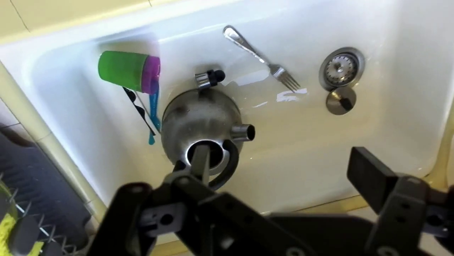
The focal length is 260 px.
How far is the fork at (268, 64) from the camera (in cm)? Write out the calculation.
Actual size ≈ 22.0 cm
Edges: (224, 27), (297, 88)
Apparent size = sqrt((297 - 224)^2 + (88 - 27)^2) = 95 px
Distance from the camera = focal length * actual size / apparent size = 260 * 22.0 / 95 = 60.2 cm
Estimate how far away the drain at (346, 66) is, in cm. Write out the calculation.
Actual size ≈ 10.9 cm
Edges: (319, 73), (364, 63)
Apparent size = sqrt((364 - 319)^2 + (73 - 63)^2) = 46 px
Distance from the camera = focal length * actual size / apparent size = 260 * 10.9 / 46 = 61.6 cm
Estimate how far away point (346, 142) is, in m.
0.73
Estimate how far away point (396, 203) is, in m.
0.09
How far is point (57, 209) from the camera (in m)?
0.49
